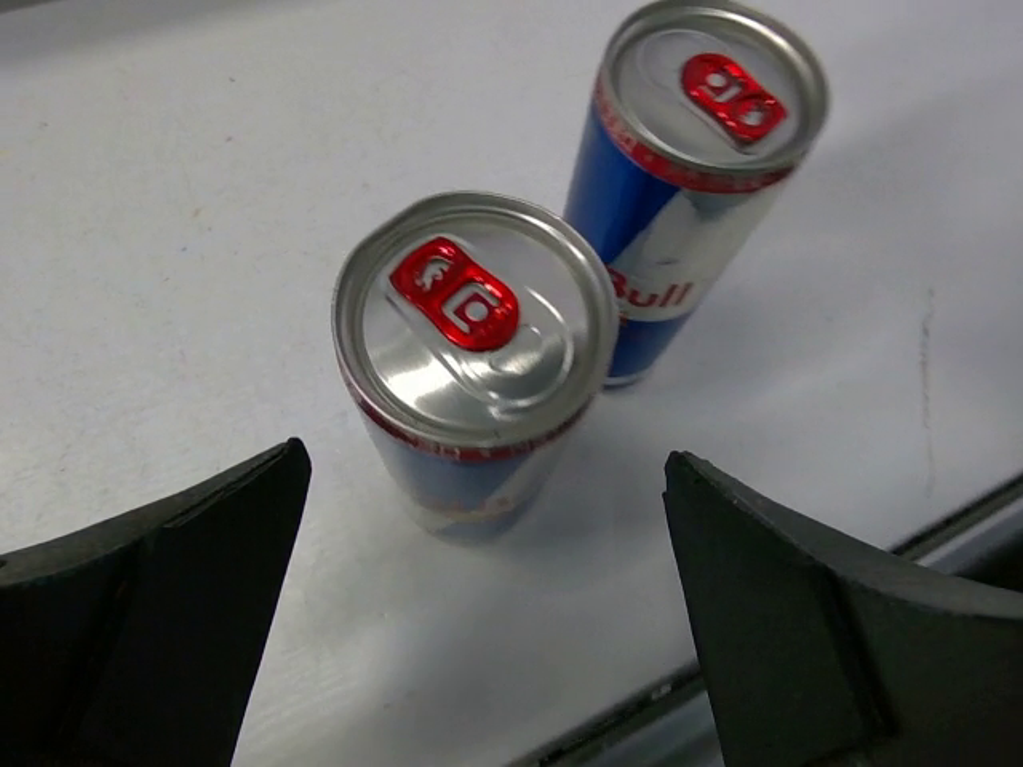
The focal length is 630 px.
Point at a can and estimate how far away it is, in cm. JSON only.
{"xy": [708, 111], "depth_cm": 13.6}
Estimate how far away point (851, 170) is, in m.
0.305
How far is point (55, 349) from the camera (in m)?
0.244
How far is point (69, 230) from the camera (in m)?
0.263
